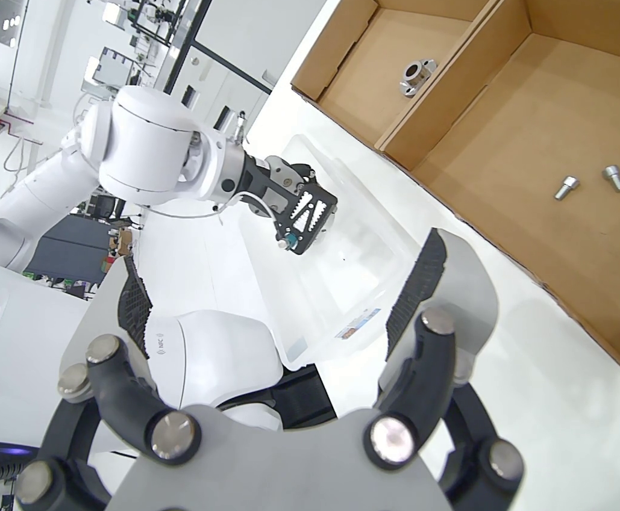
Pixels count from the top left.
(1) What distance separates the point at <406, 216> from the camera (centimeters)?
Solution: The point at <406, 216> sits about 39.0 centimeters away.
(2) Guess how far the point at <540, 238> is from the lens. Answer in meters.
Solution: Its depth is about 0.276 meters.
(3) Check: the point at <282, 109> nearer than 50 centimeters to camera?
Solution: No
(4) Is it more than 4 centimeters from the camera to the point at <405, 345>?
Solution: Yes
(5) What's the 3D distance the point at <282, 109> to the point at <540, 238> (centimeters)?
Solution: Roughly 63.0 centimeters.
